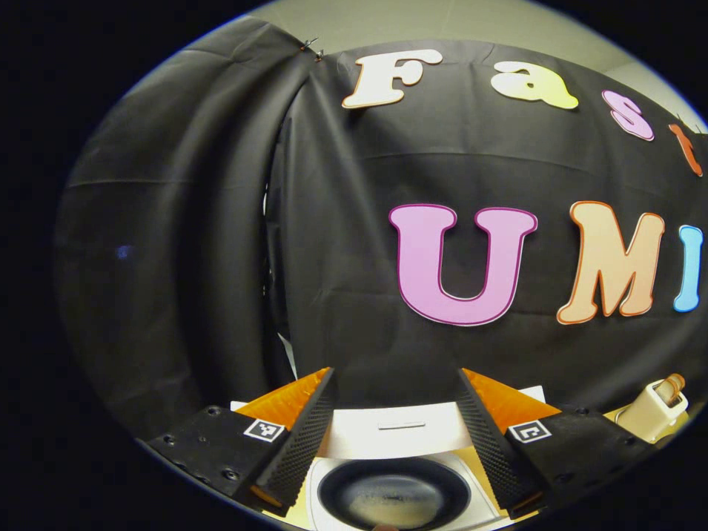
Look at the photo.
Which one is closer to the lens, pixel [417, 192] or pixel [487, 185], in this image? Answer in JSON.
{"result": "pixel [487, 185]"}
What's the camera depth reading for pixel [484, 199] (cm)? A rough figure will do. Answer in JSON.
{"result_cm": 40}
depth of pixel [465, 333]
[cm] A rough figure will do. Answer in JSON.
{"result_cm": 44}
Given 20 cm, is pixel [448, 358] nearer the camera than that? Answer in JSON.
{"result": false}
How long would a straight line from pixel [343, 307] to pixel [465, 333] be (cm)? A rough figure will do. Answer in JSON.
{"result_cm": 27}
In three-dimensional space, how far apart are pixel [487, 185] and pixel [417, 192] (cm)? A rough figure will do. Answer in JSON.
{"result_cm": 15}
